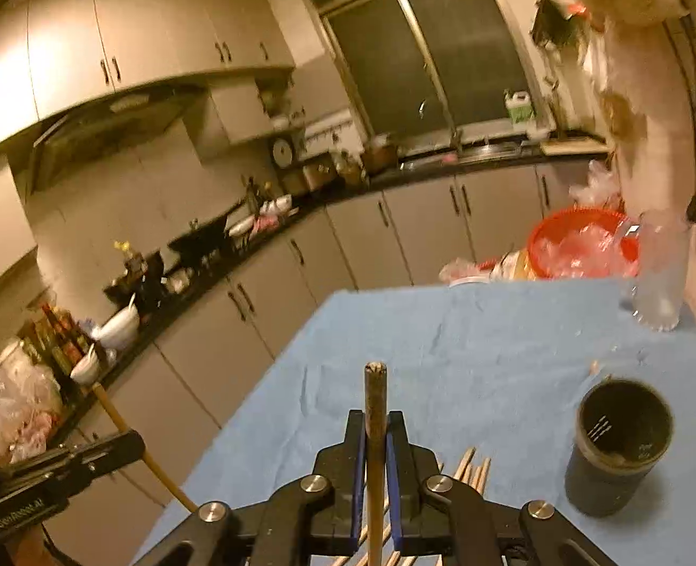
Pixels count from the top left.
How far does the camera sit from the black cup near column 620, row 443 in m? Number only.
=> 0.181
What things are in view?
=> A gripper holding a thin wooden stick, more sticks, a dark cup and a clear mug on a blue tablecloth, with a red basket, cabinets, bottles, bowls and a wok behind.
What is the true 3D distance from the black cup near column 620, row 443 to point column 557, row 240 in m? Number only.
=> 0.715
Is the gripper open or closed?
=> Closed on a wooden stick
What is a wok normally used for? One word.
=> Cooking
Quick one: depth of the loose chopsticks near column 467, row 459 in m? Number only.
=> 0.272
